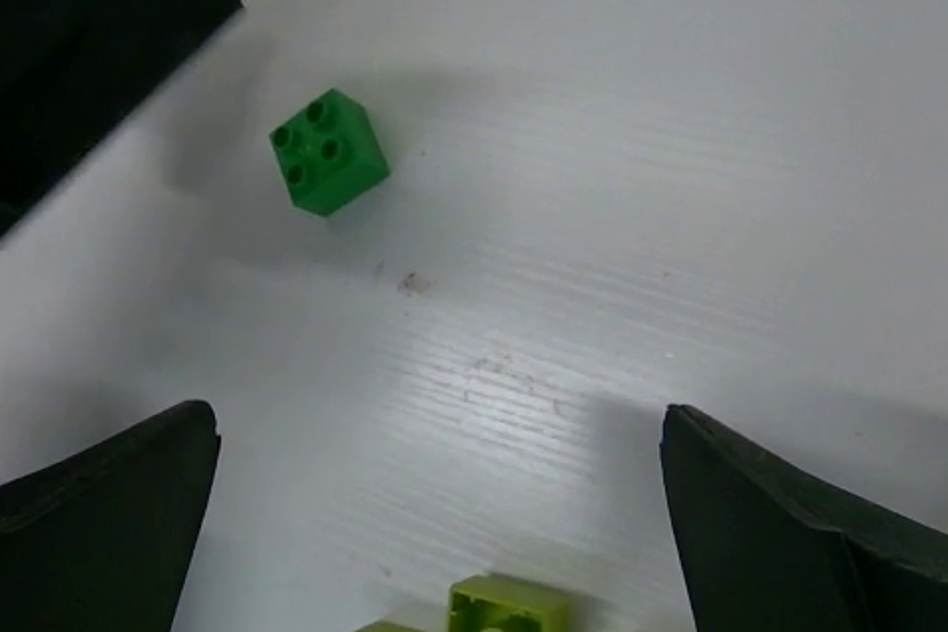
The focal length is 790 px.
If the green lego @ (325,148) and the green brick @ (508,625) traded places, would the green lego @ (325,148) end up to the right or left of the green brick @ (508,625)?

right

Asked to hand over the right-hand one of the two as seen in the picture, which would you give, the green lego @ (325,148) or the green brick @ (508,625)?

the green brick

